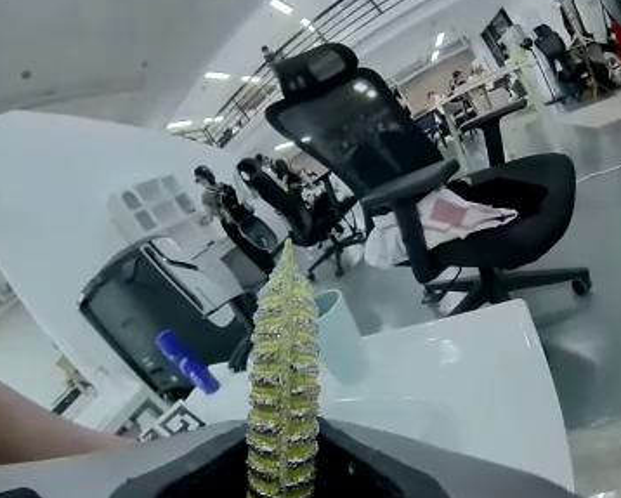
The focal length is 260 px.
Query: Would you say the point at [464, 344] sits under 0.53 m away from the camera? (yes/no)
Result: yes
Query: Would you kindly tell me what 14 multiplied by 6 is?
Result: It's 84.
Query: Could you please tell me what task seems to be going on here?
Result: A gripper seems to be working at a white table near a pale cup, though the exact task isn't clear.
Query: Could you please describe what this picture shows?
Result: A tilted wide-angle view of an office shows a ridged yellow-green and silvery object in front of the camera, with a pale cup and a blue cylindrical item on white surfaces, and black office chairs, desks and people in the background.
